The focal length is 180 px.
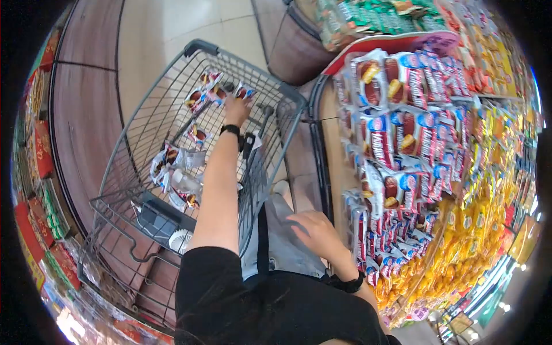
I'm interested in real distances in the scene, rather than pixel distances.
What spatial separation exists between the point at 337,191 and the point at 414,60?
39.5 cm

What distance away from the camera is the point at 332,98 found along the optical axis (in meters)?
0.40

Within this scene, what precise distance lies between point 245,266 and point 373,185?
381 millimetres

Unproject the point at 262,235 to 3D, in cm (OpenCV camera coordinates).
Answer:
(-5.5, 19.3, 51.6)

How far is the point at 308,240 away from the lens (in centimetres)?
32.6

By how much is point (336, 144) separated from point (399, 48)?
291mm

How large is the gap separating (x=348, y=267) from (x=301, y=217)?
14.7 cm

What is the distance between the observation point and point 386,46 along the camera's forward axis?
0.715 feet

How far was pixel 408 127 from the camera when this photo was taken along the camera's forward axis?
0.23m

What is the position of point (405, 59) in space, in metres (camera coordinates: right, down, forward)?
(0.180, -0.163, 0.167)

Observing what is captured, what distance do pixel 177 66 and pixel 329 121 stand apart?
0.45 meters

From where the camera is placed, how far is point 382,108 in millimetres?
228

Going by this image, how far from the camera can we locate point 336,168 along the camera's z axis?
0.47m

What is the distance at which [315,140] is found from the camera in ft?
1.48

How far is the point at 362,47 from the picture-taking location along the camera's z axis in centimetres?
23.0

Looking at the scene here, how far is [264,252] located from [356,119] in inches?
15.72

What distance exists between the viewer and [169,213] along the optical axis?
436mm

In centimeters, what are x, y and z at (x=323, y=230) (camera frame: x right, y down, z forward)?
(8.3, 11.1, 32.1)
